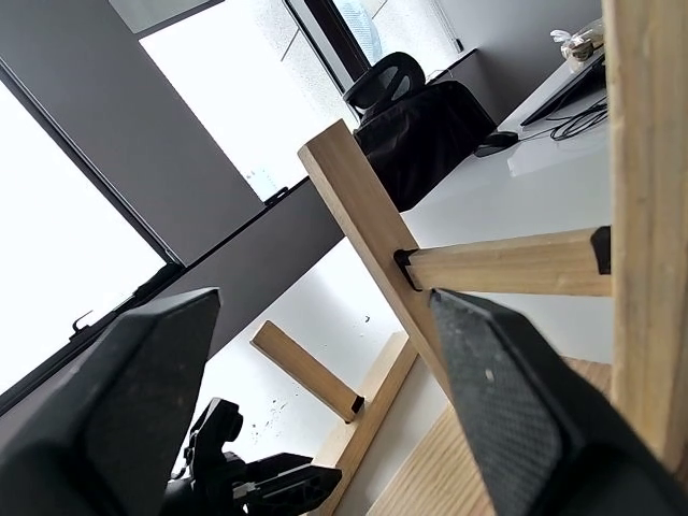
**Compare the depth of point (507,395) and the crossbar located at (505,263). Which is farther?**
the crossbar located at (505,263)

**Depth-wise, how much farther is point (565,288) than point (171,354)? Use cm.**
~6.6 cm

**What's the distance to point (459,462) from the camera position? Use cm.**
~21.1 cm

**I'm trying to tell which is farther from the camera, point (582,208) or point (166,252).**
point (166,252)

